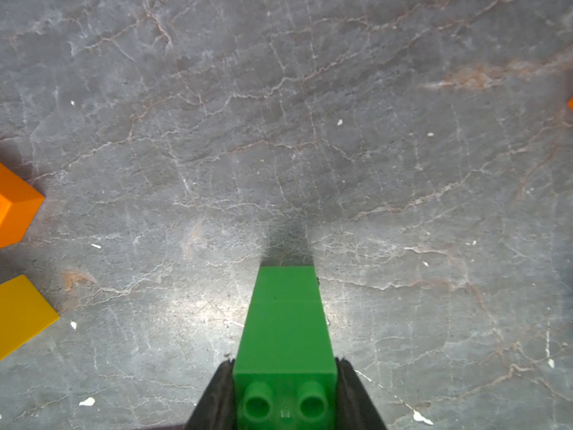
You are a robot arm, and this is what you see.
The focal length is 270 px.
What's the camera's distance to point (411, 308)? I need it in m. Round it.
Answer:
Looks like 0.16m.
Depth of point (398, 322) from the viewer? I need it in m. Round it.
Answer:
0.16m.
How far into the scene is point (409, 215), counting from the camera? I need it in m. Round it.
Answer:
It's 0.15m away.
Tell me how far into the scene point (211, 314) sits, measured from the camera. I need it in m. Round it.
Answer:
I'd estimate 0.16m.
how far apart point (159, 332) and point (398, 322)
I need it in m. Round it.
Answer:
Roughly 0.15m.
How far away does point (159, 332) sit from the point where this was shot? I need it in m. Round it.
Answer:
It's about 0.16m away.
